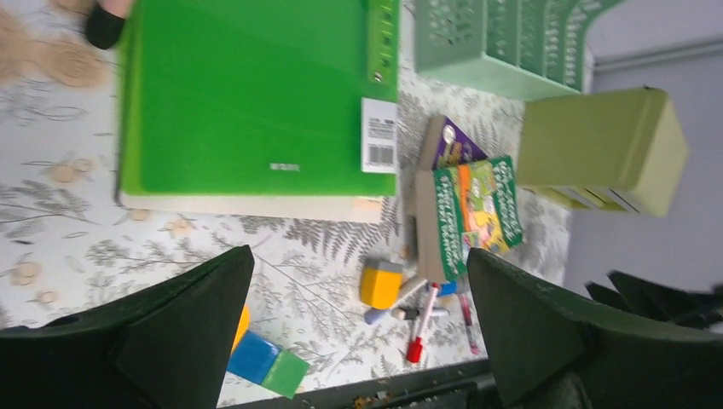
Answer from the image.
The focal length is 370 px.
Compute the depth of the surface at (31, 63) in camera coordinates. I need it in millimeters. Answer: 210 mm
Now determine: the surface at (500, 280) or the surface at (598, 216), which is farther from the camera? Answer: The surface at (598, 216)
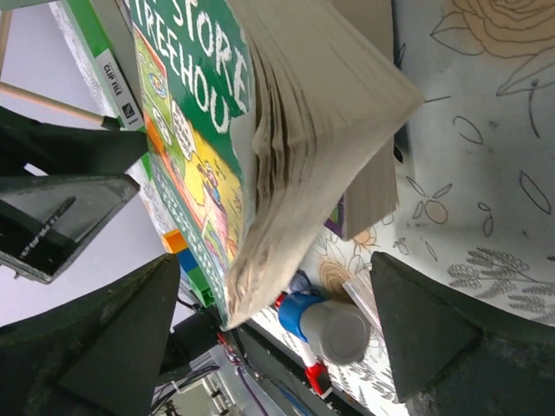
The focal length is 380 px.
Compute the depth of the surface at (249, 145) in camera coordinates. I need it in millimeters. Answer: 90 mm
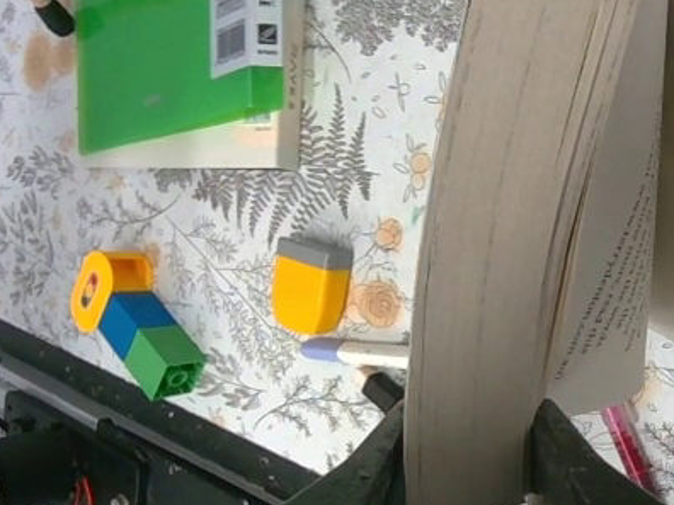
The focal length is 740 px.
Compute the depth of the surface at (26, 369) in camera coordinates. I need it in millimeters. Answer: 697 mm
